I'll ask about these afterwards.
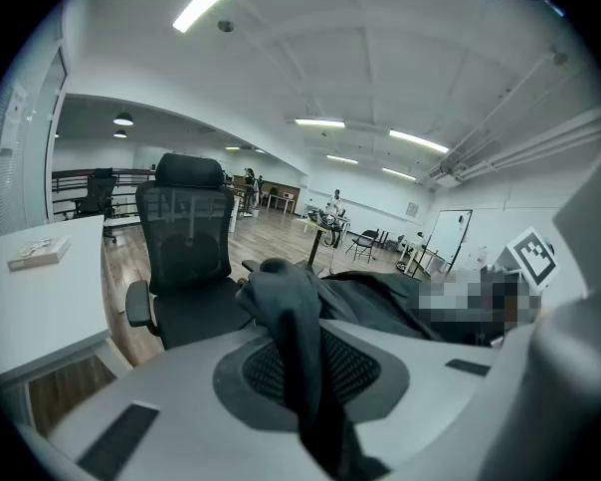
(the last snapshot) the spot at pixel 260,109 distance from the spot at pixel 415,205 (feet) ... 20
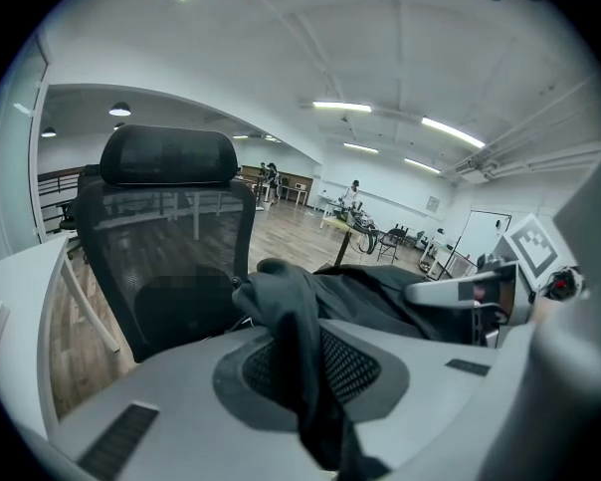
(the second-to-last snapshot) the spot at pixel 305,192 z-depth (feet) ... 19
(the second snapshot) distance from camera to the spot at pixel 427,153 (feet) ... 12
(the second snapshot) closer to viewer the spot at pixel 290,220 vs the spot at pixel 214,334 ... spot at pixel 214,334
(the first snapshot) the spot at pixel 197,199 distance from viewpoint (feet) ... 2
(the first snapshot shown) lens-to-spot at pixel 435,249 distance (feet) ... 8
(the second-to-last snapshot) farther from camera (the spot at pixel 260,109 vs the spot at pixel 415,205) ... spot at pixel 415,205
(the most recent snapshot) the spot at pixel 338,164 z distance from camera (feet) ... 18
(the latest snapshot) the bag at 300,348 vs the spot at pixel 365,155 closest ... bag at 300,348
